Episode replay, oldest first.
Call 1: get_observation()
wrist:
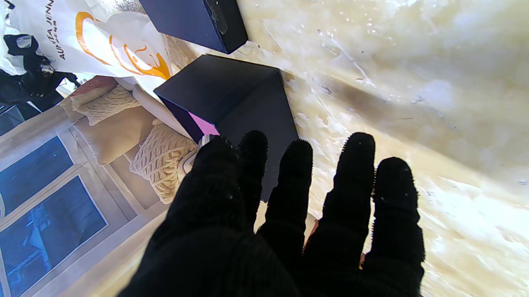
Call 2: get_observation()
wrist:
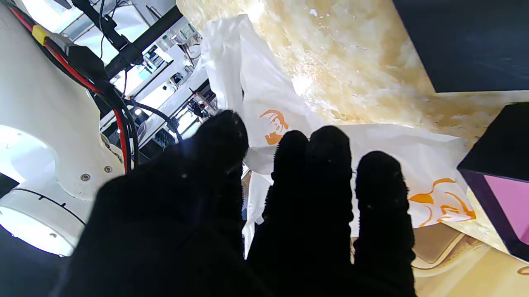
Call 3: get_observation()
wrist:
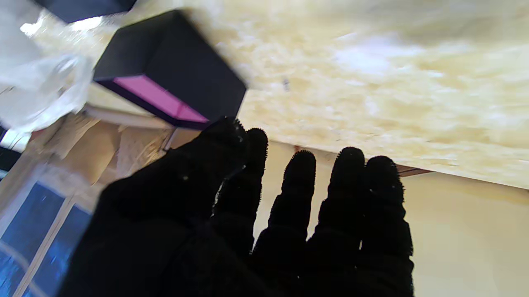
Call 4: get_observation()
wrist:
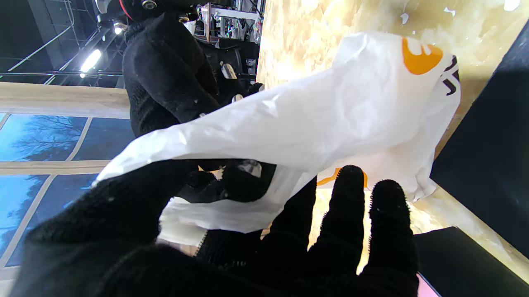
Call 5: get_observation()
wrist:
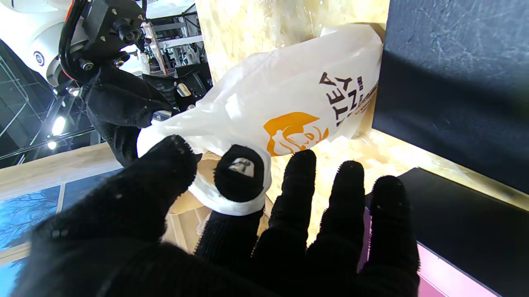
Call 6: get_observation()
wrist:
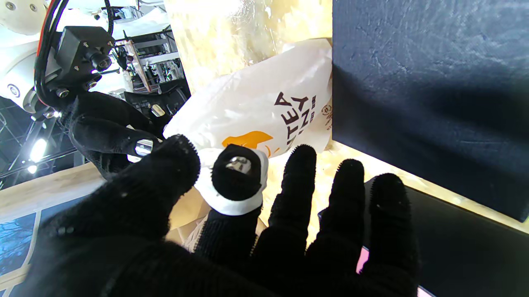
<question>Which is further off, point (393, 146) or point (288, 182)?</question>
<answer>The more distant is point (393, 146).</answer>
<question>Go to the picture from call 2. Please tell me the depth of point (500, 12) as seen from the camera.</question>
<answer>It's roughly 12.7 centimeters from the lens.</answer>
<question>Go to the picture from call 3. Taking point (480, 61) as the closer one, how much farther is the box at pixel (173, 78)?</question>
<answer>The box at pixel (173, 78) sits 5.8 centimeters further back.</answer>
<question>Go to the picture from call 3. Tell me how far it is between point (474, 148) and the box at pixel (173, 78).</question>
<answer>~35.4 centimeters</answer>
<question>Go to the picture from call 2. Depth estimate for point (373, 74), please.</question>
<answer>28.2 centimeters from the camera.</answer>
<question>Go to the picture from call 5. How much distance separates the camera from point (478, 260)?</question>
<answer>12.1 centimeters, roughly.</answer>
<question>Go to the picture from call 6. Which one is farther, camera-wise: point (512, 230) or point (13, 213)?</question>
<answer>It would be point (13, 213).</answer>
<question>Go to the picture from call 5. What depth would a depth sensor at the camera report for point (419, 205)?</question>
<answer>Looks like 16.3 centimeters.</answer>
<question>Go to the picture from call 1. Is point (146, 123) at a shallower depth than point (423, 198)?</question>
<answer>No</answer>
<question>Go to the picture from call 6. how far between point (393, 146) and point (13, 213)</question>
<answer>approx 102.5 centimeters</answer>
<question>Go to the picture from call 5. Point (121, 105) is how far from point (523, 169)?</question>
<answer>The distance is about 27.3 centimeters.</answer>
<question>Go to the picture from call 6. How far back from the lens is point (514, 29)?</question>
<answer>Depth: 8.8 centimeters.</answer>
